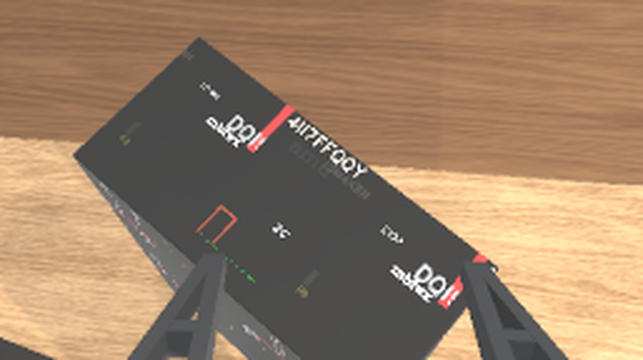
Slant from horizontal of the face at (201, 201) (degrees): 0 deg
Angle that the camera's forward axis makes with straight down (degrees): 23 deg
